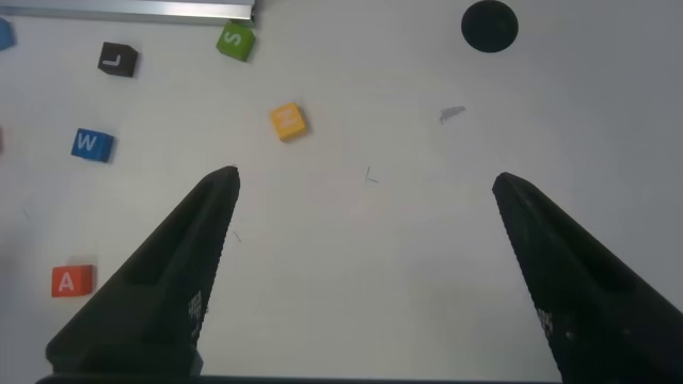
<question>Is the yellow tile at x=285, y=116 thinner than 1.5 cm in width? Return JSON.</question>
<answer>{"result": false}</answer>
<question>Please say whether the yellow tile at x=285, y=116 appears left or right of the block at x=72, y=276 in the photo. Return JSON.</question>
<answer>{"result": "right"}</answer>
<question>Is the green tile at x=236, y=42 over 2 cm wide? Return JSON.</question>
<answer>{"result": true}</answer>
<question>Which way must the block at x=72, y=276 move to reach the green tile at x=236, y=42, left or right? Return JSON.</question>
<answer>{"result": "right"}</answer>
